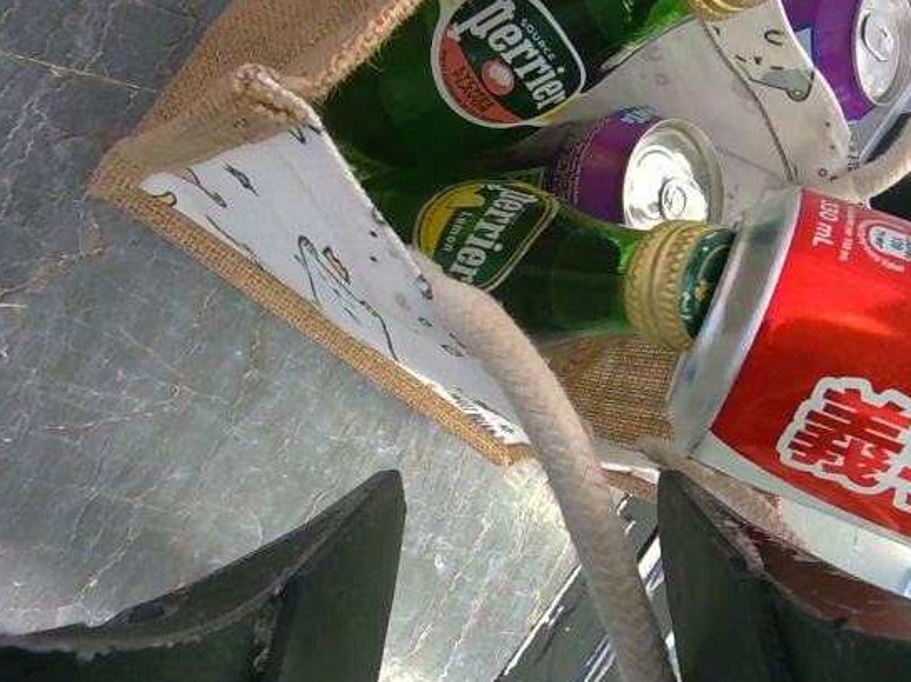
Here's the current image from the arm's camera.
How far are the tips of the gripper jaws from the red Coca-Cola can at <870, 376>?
It's 7.4 cm.
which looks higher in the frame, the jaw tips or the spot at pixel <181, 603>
In the frame, the jaw tips appear higher than the spot at pixel <181, 603>.
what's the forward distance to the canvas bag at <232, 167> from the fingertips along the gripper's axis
5.2 cm more.
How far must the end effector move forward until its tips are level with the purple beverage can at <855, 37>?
The purple beverage can at <855, 37> is 21.8 cm ahead.
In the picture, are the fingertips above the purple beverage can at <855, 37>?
No.
